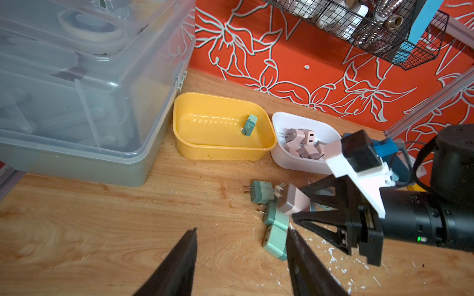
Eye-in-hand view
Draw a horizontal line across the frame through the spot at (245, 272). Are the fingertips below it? No.
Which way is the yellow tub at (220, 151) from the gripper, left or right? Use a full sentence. Relative to the gripper, the yellow tub at (220, 151) is on the left.
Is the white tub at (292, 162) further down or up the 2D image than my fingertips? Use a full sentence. The white tub at (292, 162) is further up in the 2D image.
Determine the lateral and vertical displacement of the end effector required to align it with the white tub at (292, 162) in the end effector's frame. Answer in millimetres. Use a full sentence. The sideways and vertical offset from the gripper's axis to the white tub at (292, 162) is 132 mm to the right and 139 mm down.
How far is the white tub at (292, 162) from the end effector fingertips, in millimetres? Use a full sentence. The gap between the jaw tips and the white tub at (292, 162) is about 345 mm.
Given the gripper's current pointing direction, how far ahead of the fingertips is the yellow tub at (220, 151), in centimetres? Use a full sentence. In the gripper's forward direction, the gap from the tips to the yellow tub at (220, 151) measures 24.5 cm.
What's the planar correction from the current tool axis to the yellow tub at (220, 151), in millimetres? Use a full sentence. To line the gripper up with the yellow tub at (220, 151) in its own frame, it should move 40 mm to the left and 85 mm down.
